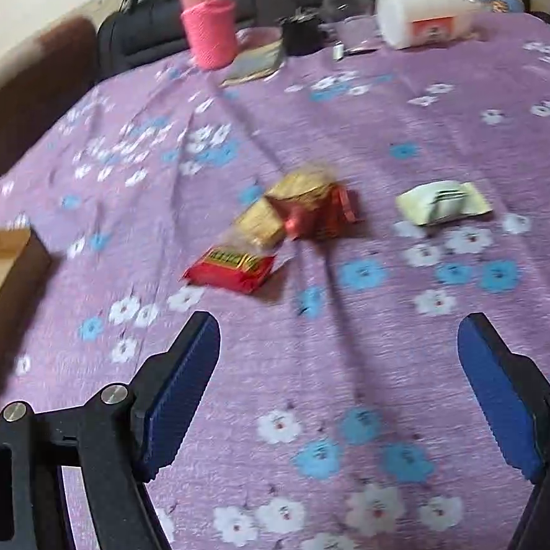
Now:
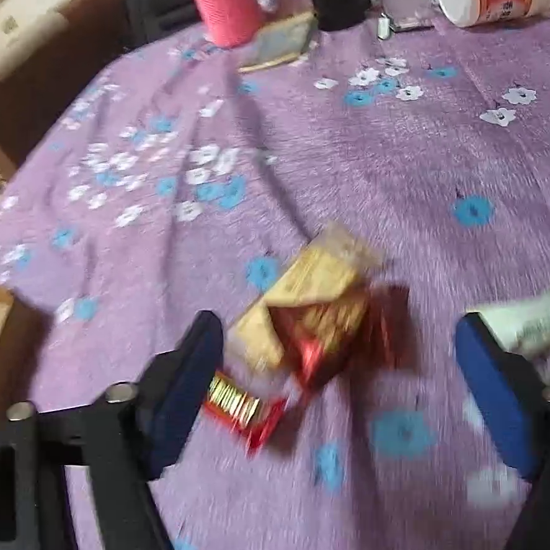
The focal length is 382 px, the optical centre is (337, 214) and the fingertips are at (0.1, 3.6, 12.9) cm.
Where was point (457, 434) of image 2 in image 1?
[404, 272]
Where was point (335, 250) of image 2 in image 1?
[307, 174]
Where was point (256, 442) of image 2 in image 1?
[252, 289]
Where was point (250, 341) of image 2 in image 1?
[246, 229]
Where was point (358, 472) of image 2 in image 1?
[333, 304]
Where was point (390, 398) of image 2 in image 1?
[351, 254]
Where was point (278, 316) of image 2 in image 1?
[271, 203]
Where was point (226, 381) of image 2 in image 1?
[229, 251]
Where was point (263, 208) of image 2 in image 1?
[252, 157]
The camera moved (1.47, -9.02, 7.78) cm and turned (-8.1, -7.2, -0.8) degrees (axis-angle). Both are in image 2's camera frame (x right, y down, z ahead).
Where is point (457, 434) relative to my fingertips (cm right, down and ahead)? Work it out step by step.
In image 1: (404, 272)
Lens distortion: too large to triangulate
Depth ≈ 13.6 cm
Right of the camera ≈ 5.0 cm
Down from the camera ≈ 9.3 cm
From the fingertips = (right, down, depth) - fingertips = (5.0, 9.3, 13.6) - (0.1, 3.6, 12.9) = (4.9, 5.7, 0.7) cm
Would the fingertips close on that exact spot? no
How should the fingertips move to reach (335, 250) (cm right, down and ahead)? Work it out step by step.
In image 1: (307, 174)
Lens distortion: small
Corrected for the turn = (307, 174) rotated by (8.1, 7.2, 0.8) degrees = (356, 118)
Parallax in y = 118 - 250 = -132 px
Pixels from centre = 118 - 214 = -96 px
Depth = (focal length · move down - pixels from centre · move ahead) / parallax = (382 · (-9.02) - (-96) · 7.78) / (-132) = (-3445.64 - (-746.88)) / (-132) = -2698.76 / (-132) = 20.4 cm
Right of the camera = (x - centre x) · depth / focal length = (335 - 337) · 20.4 / 382 = -0.1 cm
Down from the camera = (y - centre y) · depth / focal length = (250 - 214) · 20.4 / 382 = 1.9 cm
From the fingertips = (right, down, depth) - fingertips = (-0.1, 1.9, 20.4) - (0.1, 3.6, 12.9) = (-0.2, -1.7, 7.5) cm
Would the fingertips close on that exact spot? no
